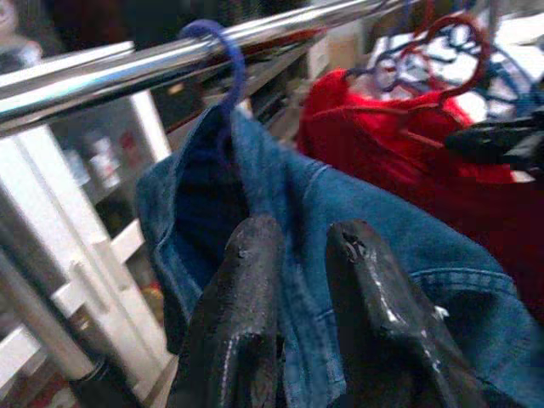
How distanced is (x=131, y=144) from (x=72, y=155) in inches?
6.98

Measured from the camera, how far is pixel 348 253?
0.076m

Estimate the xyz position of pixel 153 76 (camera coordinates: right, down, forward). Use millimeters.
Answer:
(-69, -72, 196)

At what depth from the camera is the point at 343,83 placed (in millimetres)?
433

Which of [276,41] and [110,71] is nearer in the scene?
[110,71]

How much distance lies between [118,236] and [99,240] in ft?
0.206

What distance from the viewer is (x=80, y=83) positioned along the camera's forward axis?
0.169 meters

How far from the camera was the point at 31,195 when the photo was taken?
2.041 ft

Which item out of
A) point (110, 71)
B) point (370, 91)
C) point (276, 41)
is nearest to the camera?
point (110, 71)

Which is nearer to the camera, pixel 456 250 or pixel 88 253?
pixel 456 250

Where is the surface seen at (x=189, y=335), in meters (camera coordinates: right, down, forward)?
(-0.016, 0.024, 0.064)

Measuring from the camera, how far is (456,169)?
310mm

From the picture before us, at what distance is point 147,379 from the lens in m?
0.906

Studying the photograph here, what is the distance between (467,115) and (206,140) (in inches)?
10.04

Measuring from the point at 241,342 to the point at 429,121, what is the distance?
34.4 centimetres

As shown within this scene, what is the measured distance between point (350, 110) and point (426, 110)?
0.076 meters

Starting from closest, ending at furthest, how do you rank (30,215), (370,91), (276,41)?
1. (276,41)
2. (370,91)
3. (30,215)

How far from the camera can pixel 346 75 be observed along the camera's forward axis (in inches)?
17.12

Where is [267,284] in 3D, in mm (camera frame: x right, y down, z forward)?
(-2, 16, 68)

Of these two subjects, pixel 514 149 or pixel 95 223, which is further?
pixel 95 223

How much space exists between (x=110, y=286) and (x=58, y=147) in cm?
31.8

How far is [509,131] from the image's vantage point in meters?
0.261

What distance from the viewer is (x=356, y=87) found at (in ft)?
1.477
